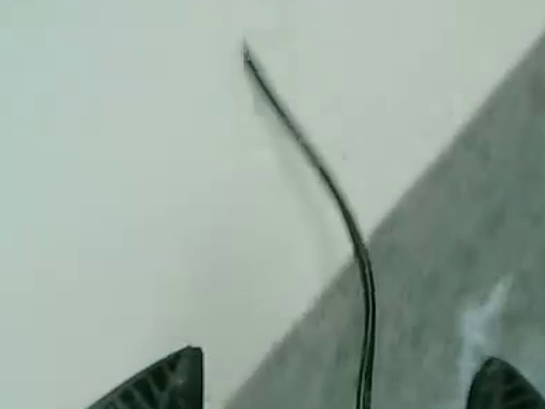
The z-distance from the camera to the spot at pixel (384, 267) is 0.256 m.
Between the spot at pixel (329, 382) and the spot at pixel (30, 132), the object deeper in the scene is the spot at pixel (329, 382).
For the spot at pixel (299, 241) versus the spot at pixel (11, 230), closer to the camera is the spot at pixel (11, 230).
